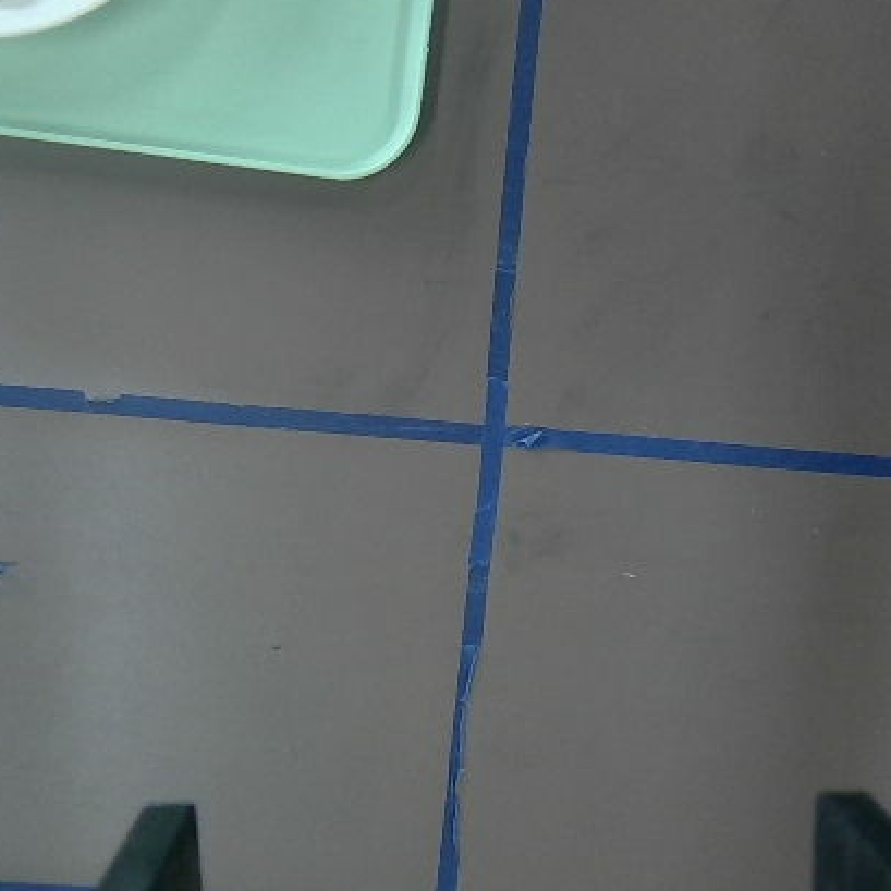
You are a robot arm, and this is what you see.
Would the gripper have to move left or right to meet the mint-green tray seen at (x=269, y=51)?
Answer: Left
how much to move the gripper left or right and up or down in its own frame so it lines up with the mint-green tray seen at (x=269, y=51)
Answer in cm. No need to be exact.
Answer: 8 cm left, 21 cm up
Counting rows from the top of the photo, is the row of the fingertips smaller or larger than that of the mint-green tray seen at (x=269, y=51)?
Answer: Larger
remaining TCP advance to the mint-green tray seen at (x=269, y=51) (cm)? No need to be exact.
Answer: 31 cm
